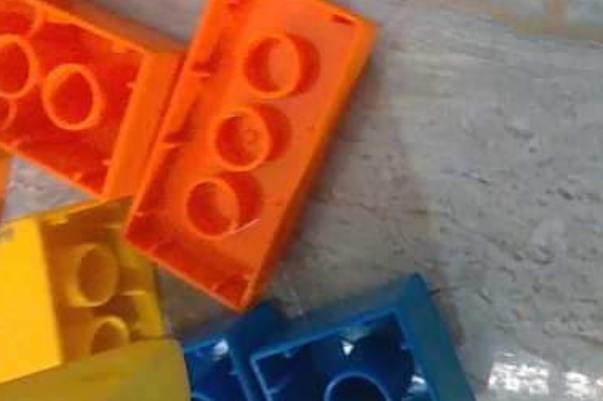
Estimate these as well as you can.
How far is the blue brick @ <362, 377> from where the fingertips are? [centimetres] Roughly is fine. The gap between the jaw tips and the blue brick @ <362, 377> is about 3 centimeters.
